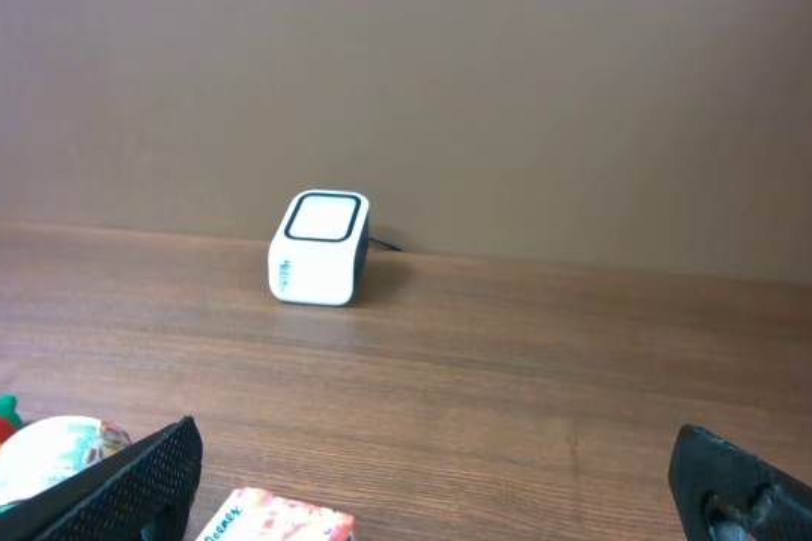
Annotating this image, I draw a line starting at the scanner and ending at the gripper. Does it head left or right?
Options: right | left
right
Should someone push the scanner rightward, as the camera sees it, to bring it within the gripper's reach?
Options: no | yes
yes
